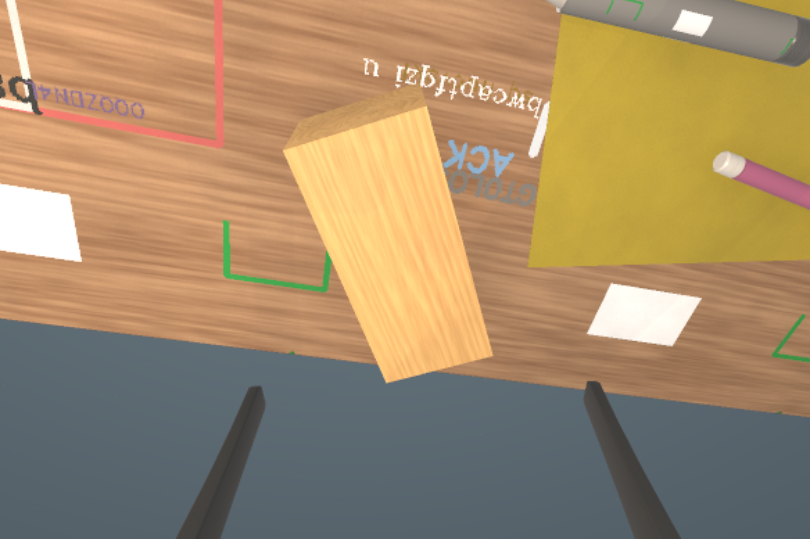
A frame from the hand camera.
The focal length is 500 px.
Query: Depth to the block, please. Measure in cm.
Result: 20.0 centimeters
Query: Sighting down the gripper, is the block within 4.8 centimeters of that line?
Result: yep
Query: How big is the sideways gap from the hand to the pen near x=789, y=189, and which way, in cm?
Result: right 17.3 centimeters
Query: I'm aiming for the marker near x=685, y=17: left or right from here?
Result: right
Query: Project the fingertip-to-spot at x=573, y=380 vector onto the approach axis: how long is it, in cm?
Result: 12.8 centimeters
Query: What's the along-axis gap between the gripper tips and the pen near x=789, y=189, in cm?
Result: 11.9 centimeters
Query: What's the distance from my viewpoint to the marker near x=685, y=17, in cm?
Result: 18.8 centimeters
Query: Is the spot at x=401, y=172 still farther away than 5.6 centimeters along the line the tool tip is pointing?
Result: yep
